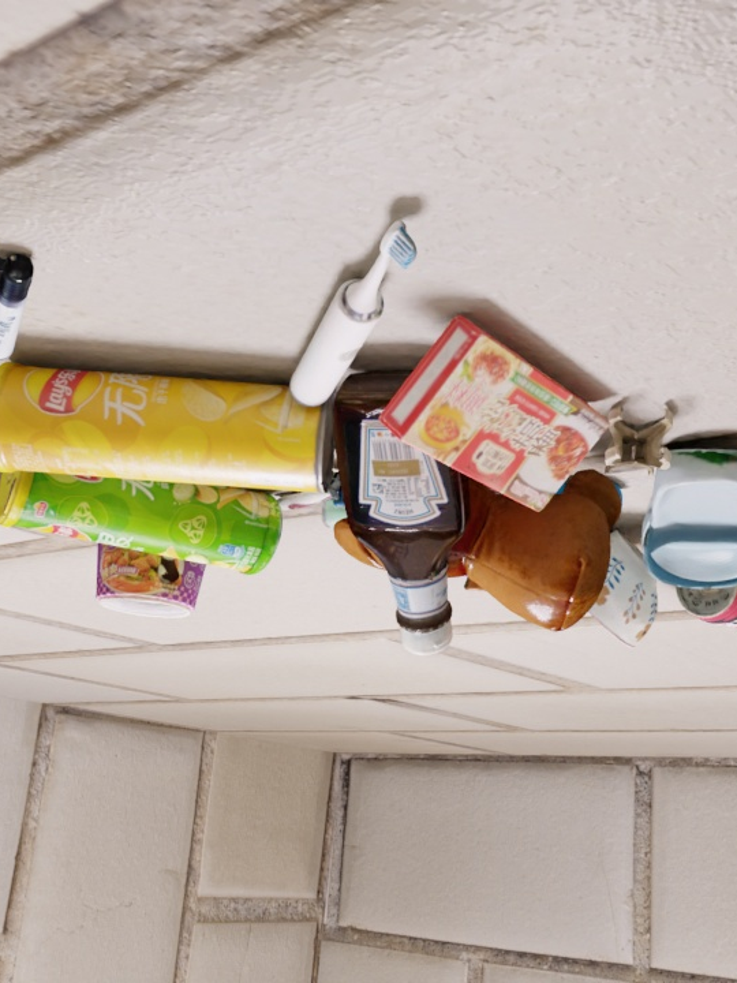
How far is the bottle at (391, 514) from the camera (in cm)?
80.3
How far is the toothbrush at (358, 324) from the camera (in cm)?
67.6
